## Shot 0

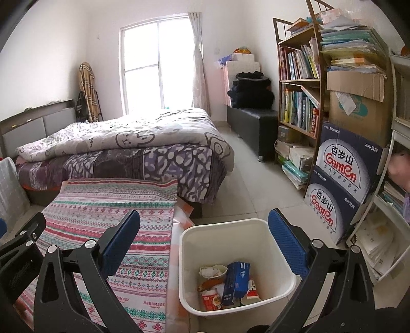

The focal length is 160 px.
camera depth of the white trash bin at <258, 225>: 373 mm
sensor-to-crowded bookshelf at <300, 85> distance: 764 mm
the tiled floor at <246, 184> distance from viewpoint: 1002 mm
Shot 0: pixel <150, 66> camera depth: 2174 mm
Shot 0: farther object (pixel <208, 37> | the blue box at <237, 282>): Pixel <208, 37>
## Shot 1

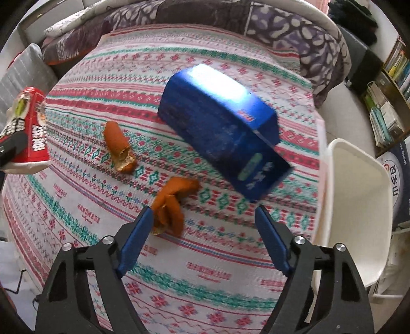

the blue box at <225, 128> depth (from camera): 128 mm
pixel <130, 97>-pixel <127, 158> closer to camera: Pixel <127, 158>
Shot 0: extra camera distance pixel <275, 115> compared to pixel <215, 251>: 712 mm
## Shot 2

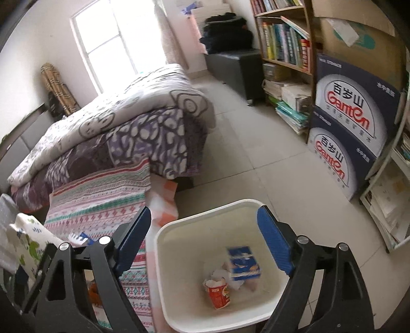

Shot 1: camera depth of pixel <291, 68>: 253 mm
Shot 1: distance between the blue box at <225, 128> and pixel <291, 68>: 278 mm
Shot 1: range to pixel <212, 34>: 270 mm
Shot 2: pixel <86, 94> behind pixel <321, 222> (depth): 1499 mm
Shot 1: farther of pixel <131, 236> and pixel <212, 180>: Pixel <212, 180>
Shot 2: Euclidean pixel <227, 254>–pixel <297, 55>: 867 mm
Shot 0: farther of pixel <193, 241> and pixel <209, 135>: Pixel <209, 135>
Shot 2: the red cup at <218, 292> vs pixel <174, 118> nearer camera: The red cup at <218, 292>
